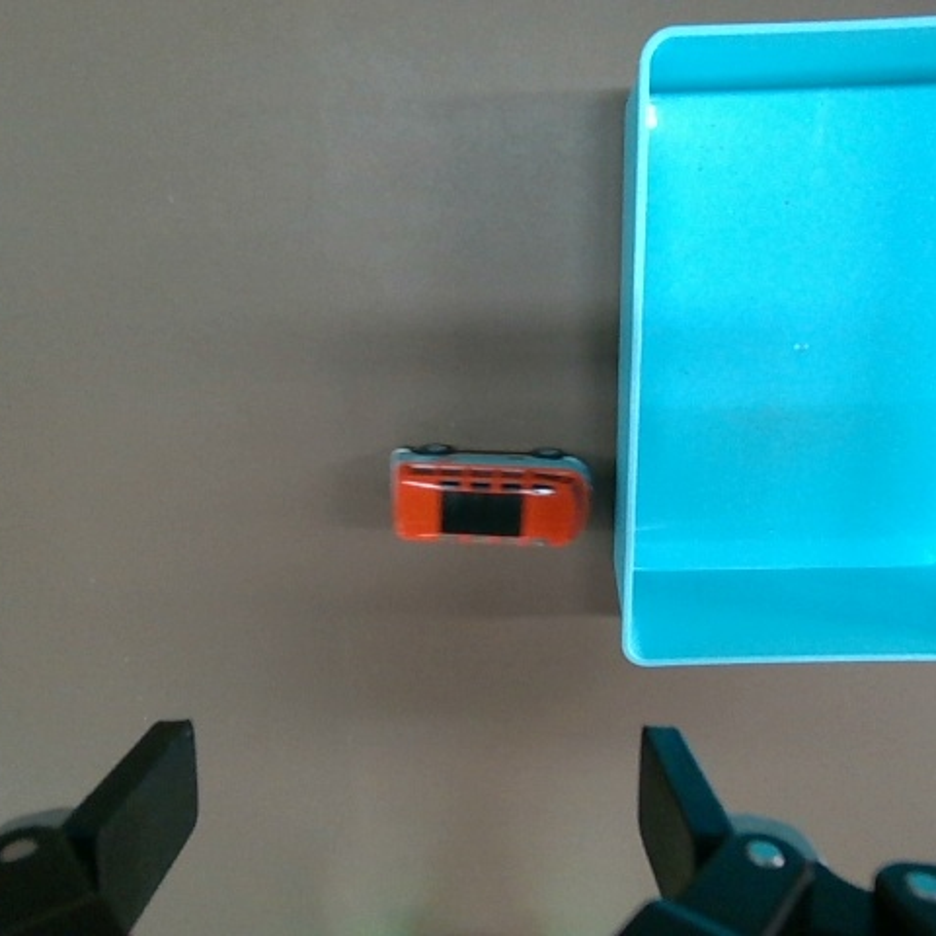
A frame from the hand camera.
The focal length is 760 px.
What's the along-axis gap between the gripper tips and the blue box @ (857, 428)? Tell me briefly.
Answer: 12.6 inches ahead.
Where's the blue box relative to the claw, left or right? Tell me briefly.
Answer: The blue box? right.
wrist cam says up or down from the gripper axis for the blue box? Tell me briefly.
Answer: Shift up.
